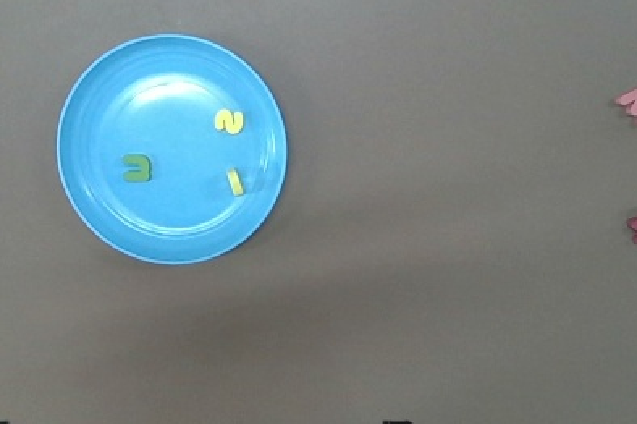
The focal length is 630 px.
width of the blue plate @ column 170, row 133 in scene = 19.7 cm
